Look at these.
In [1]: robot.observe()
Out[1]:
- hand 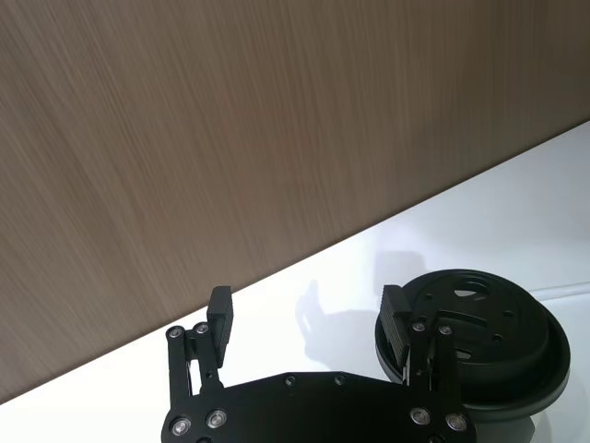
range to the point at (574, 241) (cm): 36.4
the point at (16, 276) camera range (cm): 32.0
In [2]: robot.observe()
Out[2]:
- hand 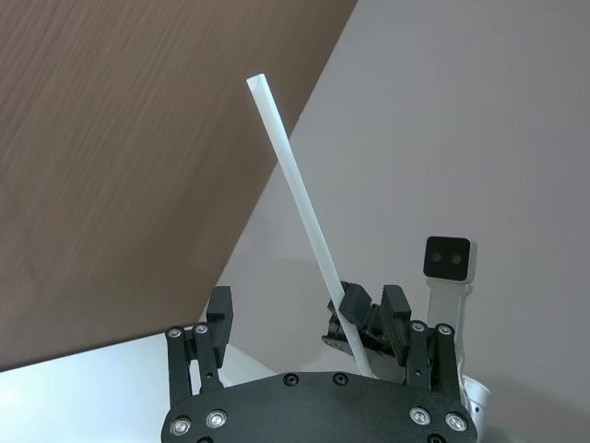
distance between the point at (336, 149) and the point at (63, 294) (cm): 57.8
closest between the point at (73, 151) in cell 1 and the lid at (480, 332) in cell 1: lid at (480, 332) in cell 1
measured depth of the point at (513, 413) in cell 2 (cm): 59.2
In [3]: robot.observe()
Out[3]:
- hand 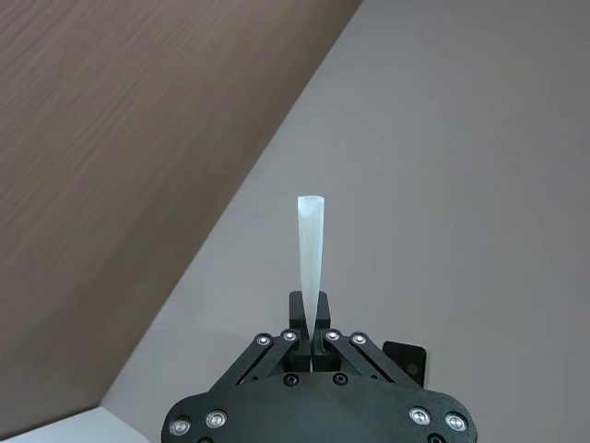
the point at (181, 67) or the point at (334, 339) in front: point at (334, 339)
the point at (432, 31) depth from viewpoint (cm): 86.6
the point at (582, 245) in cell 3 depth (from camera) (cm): 64.7
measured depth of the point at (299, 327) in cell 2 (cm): 79.8
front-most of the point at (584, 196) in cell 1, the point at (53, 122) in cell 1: point at (53, 122) in cell 1
